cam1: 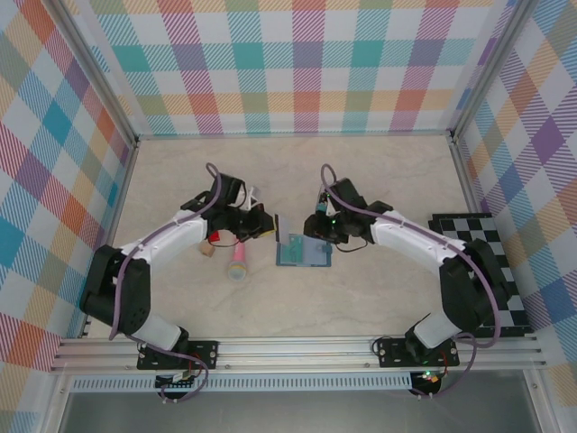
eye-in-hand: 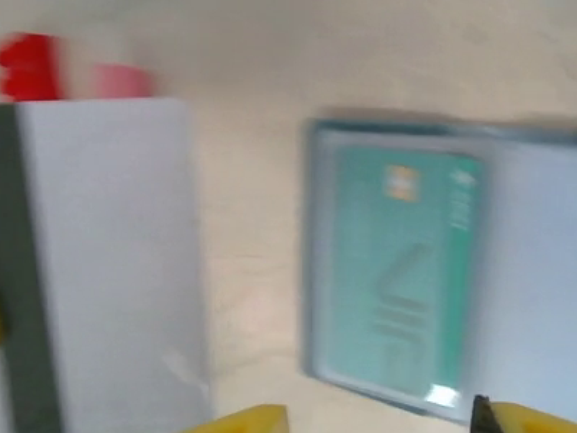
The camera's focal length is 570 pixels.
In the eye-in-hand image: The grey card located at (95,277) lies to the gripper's left.
